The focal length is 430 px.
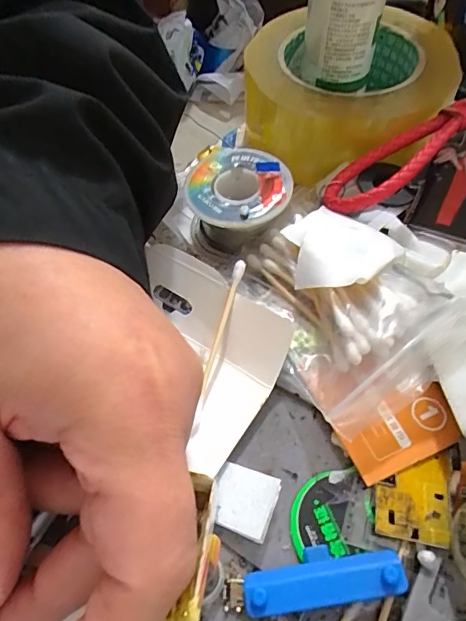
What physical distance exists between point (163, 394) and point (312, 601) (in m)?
0.088

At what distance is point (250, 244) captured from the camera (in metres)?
0.220

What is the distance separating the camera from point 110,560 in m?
0.096

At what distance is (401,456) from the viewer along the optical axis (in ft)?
0.528

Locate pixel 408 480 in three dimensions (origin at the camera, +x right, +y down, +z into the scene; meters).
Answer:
(0.063, 0.062, 0.157)

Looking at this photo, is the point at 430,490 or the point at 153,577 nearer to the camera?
the point at 153,577

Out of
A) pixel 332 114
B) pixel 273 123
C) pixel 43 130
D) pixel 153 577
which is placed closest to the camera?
pixel 153 577

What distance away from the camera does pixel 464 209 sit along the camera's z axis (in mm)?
212

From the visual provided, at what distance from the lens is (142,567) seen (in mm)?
95

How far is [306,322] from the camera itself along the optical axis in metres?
0.192

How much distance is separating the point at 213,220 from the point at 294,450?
0.111m

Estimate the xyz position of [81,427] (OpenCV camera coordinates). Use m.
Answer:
(-0.034, 0.027, 0.099)

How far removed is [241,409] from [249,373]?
1.5cm

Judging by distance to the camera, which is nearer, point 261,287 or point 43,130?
point 43,130

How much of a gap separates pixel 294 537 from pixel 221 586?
0.097ft

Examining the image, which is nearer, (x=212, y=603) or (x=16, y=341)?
(x=16, y=341)

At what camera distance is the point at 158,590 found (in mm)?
96

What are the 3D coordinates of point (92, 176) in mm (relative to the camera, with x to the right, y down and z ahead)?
(-48, -45, 147)

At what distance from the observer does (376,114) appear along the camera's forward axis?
22.7 centimetres

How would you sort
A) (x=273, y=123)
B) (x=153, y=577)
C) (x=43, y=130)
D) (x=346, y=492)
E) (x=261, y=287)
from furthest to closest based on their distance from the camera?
1. (x=273, y=123)
2. (x=261, y=287)
3. (x=346, y=492)
4. (x=43, y=130)
5. (x=153, y=577)

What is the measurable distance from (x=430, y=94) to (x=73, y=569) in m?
0.258

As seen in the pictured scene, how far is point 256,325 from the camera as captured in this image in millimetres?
184

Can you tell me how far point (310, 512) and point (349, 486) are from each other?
17mm
